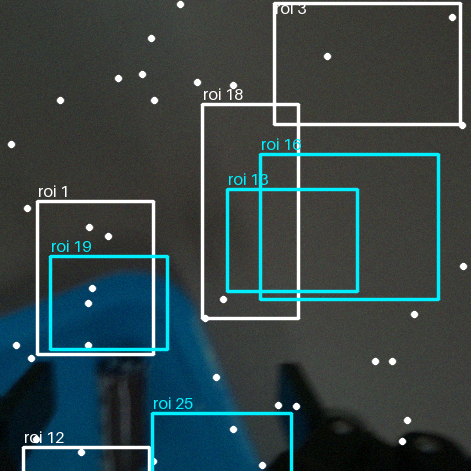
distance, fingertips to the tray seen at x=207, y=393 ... 1.8 inches
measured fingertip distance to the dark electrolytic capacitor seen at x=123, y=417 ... 2.4 inches
